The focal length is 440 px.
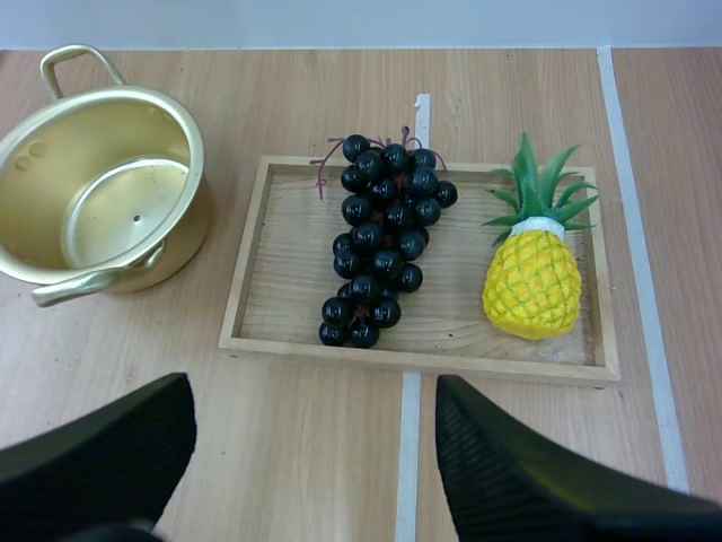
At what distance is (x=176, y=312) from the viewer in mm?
336

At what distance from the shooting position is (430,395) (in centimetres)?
29.6

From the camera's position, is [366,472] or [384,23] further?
[384,23]

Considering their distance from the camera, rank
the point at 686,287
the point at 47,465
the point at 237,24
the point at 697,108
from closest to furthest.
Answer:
the point at 47,465
the point at 686,287
the point at 697,108
the point at 237,24

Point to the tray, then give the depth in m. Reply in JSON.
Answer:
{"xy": [451, 328], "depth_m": 0.305}

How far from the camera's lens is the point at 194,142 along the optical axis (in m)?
0.305

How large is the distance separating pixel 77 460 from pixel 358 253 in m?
0.224

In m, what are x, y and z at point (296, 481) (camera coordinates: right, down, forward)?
(-0.046, 0.135, 0.283)

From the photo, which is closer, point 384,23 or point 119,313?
point 119,313

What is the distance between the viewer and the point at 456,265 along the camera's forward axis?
0.322 meters

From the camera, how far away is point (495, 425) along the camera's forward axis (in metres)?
0.083

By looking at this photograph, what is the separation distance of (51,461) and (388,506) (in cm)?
24.6

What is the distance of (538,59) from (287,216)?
274 mm

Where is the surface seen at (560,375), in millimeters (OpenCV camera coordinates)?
(121, 63, 272)

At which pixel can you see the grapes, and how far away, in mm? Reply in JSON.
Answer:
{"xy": [381, 243], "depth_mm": 286}

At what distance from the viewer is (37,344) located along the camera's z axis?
335mm

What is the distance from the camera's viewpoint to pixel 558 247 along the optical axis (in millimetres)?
263

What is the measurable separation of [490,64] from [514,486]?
0.415 m

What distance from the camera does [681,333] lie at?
0.298 m
